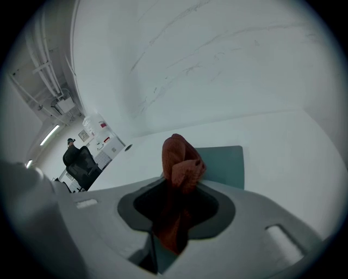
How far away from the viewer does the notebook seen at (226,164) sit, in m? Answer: approximately 0.116 metres
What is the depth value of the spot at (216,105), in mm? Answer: approximately 212 millimetres
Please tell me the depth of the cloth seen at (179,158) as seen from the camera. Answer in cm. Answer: approximately 10.7 centimetres
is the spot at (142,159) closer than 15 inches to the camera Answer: yes
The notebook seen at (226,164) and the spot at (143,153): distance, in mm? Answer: approximately 303 millimetres
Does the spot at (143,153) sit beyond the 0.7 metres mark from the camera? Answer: no
